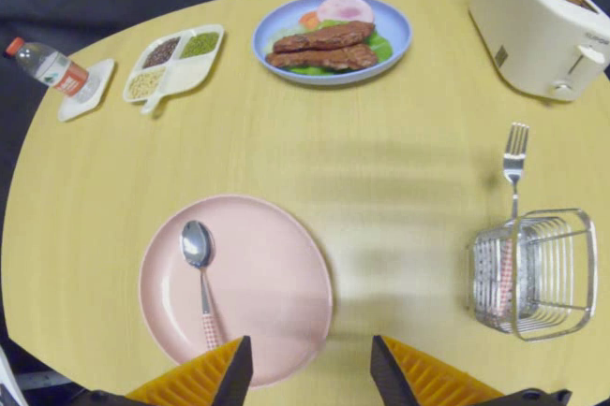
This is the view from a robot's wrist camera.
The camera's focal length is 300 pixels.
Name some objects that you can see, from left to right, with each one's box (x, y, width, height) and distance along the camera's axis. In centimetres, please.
- white divided dish: [123, 24, 102, 91], 35.3 cm
- pink plate: [139, 195, 194, 191], 28.3 cm
- metal spoon: [181, 220, 40, 130], 29.2 cm
- brown meat: [266, 44, 113, 26], 29.7 cm
- brown meat: [274, 21, 101, 31], 30.2 cm
- metal wire basket: [469, 209, 128, 132], 24.7 cm
- metal fork: [503, 123, 26, 99], 22.7 cm

